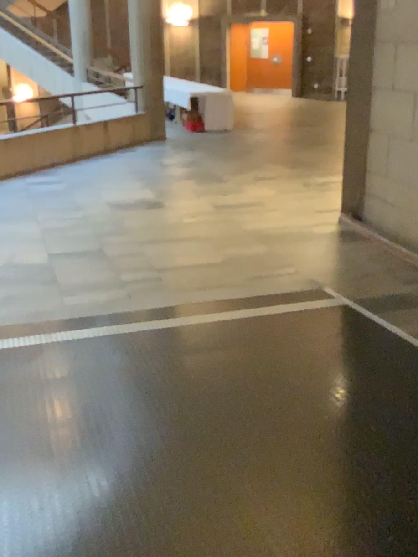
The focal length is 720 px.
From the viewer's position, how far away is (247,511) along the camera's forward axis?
249 cm

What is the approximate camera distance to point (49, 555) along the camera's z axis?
2306 millimetres

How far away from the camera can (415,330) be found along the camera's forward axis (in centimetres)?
439

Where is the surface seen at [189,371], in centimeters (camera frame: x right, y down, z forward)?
(-10, 48, 373)

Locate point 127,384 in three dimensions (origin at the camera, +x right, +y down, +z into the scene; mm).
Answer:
(-401, 529, 3580)

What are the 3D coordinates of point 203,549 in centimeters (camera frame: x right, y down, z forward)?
(-2, 87, 230)

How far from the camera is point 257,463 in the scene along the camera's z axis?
9.20 ft

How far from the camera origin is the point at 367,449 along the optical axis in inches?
113

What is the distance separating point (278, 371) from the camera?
368cm

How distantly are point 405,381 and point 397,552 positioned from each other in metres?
1.40

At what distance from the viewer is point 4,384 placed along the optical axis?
12.0 feet

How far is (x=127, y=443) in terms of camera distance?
3.00 meters

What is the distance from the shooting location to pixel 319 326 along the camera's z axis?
433 centimetres
